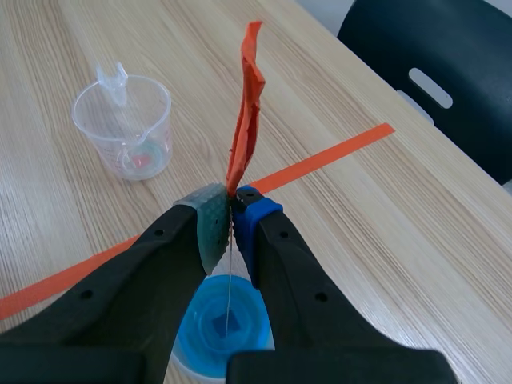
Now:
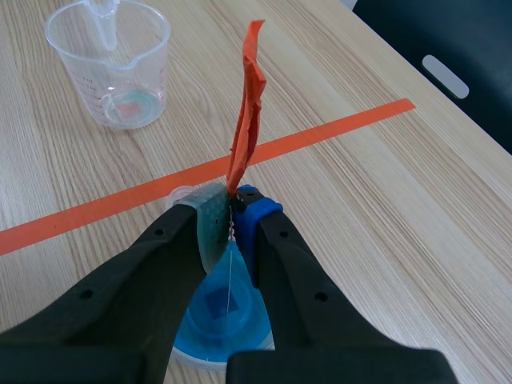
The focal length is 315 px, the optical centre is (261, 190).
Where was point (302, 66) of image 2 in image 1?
[289, 101]
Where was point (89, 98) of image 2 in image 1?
[109, 160]
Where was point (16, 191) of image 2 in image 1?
[58, 241]
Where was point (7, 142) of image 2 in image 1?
[47, 199]
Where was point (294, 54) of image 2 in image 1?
[283, 90]
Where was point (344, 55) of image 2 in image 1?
[328, 85]
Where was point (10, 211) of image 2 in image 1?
[56, 259]
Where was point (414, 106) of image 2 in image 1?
[393, 130]
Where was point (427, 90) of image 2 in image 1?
[406, 112]
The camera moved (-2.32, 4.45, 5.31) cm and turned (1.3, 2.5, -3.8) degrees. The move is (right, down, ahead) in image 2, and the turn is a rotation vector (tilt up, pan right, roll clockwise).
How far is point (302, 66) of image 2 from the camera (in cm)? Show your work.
Same point in image 1: (289, 101)
Lens distortion: small
With the camera's turn undone = (289, 101) rotated by (-1.3, -2.5, 3.8) degrees = (281, 111)
Shift in y = 111 - 66 = 45 px
Pixels from centre = 111 - 190 = -79 px
Depth = (focal length * move down - pixels from centre * move ahead) / shift = (315 * 4.45 - (-79) * 5.31) / 45 = (1401.75 - (-419.49)) / 45 = 1821.24 / 45 = 40.5 cm
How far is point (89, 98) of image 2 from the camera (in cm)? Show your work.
Same point in image 1: (109, 160)
Lens distortion: small
With the camera's turn undone = (109, 160) rotated by (-1.3, -2.5, 3.8) degrees = (94, 156)
Shift in y = 156 - 98 = 58 px
Pixels from centre = 156 - 190 = -34 px
Depth = (focal length * move down - pixels from centre * move ahead) / shift = (315 * 4.45 - (-34) * 5.31) / 58 = (1401.75 - (-180.54)) / 58 = 1582.29 / 58 = 27.3 cm
